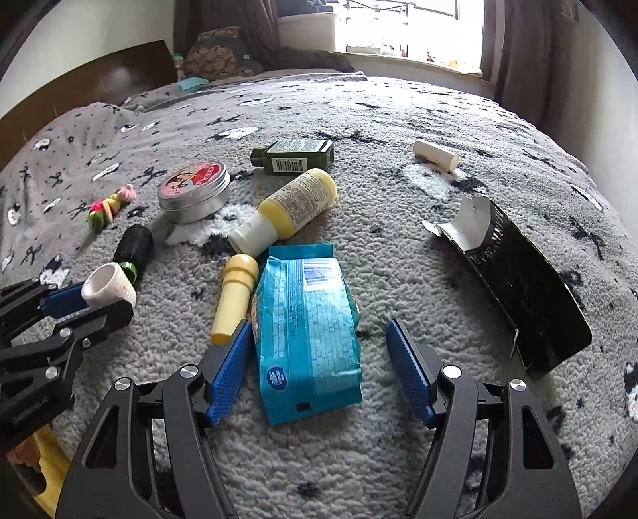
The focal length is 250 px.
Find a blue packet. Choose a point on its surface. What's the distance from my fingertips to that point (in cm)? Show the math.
Where the fingertips would meet: pixel (320, 330), depth ≈ 12.9 cm
Blue packet: pixel (304, 312), depth ≈ 10.7 cm
Forward = object depth - fingertip depth = 10.7 - 12.9 = -2.2 cm
Right of the fingertips ≈ -0.7 cm
Down from the fingertips ≈ -1.4 cm
Distance = √(forward² + right² + down²) = √((-2.2)² + (-0.7)² + (-1.4)²) = 2.7 cm
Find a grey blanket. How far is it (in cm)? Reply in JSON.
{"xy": [353, 462], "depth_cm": 7.4}
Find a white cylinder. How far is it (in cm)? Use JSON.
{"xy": [430, 152], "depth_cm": 23.2}
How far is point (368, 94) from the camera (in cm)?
47.7
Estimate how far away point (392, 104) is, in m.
0.418
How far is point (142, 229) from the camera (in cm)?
15.4
